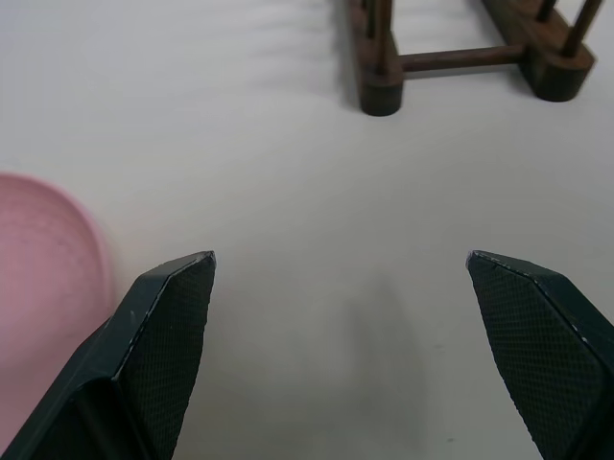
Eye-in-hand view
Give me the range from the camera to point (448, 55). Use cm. The depth is 21.3 centimeters.
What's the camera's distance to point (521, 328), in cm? It's about 7.8 centimeters away.
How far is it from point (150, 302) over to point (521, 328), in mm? Around 74 millimeters, point to point.
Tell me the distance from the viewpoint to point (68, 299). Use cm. Its depth is about 15.1 centimeters.
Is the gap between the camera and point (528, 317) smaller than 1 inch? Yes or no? No
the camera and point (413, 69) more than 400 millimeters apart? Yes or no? No
